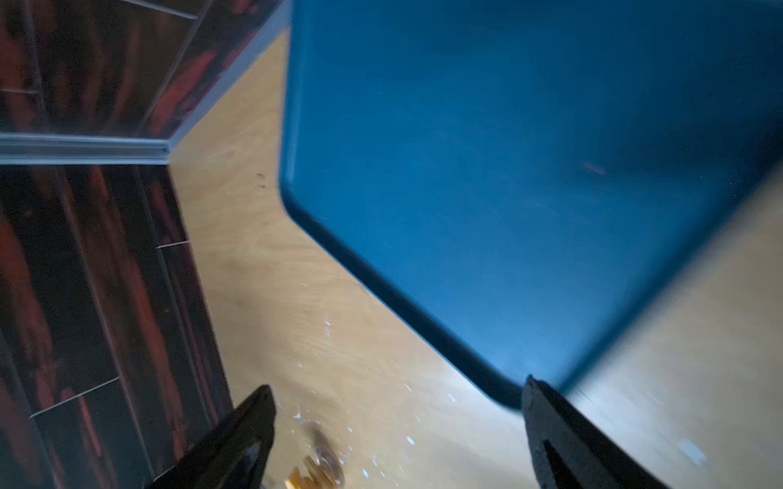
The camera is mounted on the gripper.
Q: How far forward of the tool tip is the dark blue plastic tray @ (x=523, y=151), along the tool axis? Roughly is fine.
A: 10 cm
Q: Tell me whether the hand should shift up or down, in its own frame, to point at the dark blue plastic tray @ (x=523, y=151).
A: up
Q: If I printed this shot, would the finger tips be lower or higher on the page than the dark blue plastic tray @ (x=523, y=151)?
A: lower
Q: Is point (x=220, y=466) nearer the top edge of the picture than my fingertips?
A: no
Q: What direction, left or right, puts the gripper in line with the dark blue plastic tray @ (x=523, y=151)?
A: right
